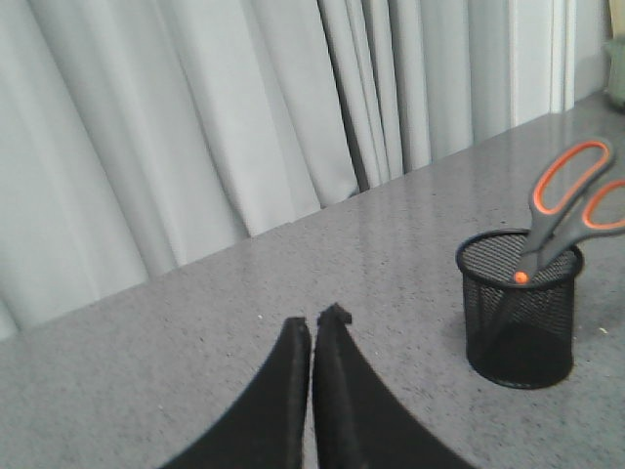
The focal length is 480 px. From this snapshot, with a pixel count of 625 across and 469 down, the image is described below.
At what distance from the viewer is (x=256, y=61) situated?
2.067 ft

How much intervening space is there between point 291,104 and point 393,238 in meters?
0.262

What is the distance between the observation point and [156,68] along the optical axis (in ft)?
1.901

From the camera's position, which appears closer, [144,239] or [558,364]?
[558,364]

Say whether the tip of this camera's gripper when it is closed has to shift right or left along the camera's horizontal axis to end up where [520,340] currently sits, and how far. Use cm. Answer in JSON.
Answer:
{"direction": "right", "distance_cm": 15.4}

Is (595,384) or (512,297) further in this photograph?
(595,384)

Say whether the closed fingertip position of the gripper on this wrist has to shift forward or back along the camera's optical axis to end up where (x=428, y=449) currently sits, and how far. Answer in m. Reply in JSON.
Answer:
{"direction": "back", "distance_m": 0.051}

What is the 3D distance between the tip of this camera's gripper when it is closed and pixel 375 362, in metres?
0.329

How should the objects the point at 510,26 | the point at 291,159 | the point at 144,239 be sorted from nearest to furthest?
the point at 144,239 → the point at 291,159 → the point at 510,26

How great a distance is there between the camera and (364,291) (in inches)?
20.92

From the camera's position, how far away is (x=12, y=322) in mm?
568

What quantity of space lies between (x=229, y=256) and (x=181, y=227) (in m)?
0.076

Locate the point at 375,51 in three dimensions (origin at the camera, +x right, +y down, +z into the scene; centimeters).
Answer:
(9.8, -25.9, 76.4)

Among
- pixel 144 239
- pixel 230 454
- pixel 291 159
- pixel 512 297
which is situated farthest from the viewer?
pixel 291 159

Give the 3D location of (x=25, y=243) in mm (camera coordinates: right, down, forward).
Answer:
(-325, 32, 549)

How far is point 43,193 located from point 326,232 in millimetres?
352

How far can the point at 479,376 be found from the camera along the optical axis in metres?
0.392

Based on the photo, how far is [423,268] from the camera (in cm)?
55.6

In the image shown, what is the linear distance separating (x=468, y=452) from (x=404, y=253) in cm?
28.8

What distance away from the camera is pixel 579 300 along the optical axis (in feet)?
1.514

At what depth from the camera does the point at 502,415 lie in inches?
13.96

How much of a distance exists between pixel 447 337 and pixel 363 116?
43.7 cm

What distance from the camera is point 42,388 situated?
46.7 centimetres

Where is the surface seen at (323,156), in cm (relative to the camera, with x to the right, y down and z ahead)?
(1.7, -9.6, 79.2)

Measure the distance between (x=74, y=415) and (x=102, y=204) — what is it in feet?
0.800

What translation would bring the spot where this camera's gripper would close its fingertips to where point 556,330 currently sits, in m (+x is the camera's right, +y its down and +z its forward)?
(0.179, 0.052, 0.241)

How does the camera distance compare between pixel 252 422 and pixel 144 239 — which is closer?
pixel 252 422
